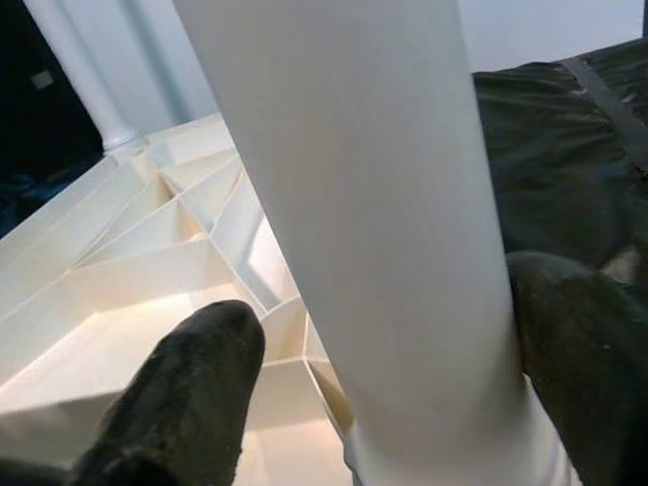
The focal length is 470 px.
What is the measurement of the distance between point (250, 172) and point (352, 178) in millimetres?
18

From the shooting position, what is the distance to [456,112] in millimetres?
67

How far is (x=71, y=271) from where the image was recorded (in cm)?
33.6

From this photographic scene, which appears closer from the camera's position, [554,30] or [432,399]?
[432,399]

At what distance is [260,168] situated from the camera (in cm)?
7.1

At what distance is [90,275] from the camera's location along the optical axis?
13.19 inches

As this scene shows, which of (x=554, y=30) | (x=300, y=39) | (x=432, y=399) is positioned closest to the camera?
(x=300, y=39)

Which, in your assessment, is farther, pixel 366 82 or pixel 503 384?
pixel 503 384

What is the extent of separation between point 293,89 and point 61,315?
323 mm

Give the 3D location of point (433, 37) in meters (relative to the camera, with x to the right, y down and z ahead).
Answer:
(0.015, -0.028, 0.062)

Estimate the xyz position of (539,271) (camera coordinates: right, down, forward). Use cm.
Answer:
(3.9, 0.5, 8.3)

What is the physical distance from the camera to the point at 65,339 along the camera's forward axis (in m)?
0.318

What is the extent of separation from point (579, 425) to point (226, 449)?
55 millimetres

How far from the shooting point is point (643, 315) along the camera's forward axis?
65 mm

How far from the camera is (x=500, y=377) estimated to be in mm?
83

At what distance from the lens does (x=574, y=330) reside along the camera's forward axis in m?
0.069

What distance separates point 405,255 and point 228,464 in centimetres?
4.5

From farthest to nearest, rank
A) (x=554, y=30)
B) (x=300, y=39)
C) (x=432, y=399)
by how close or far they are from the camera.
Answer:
(x=554, y=30), (x=432, y=399), (x=300, y=39)

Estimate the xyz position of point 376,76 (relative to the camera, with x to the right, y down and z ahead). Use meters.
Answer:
(0.007, -0.022, 0.061)

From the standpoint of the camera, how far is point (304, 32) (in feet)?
0.191

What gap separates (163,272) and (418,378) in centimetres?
27.5

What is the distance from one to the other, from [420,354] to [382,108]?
0.133ft
